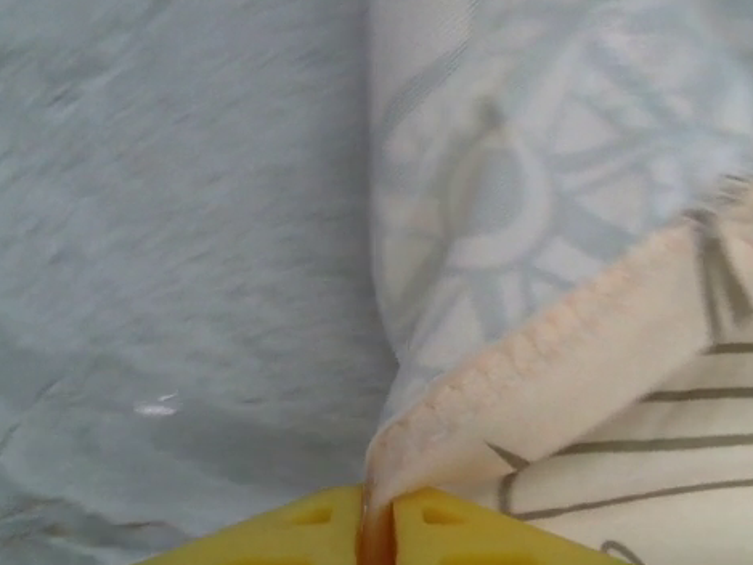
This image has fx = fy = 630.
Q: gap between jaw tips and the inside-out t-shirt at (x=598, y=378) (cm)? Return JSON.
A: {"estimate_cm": 4}
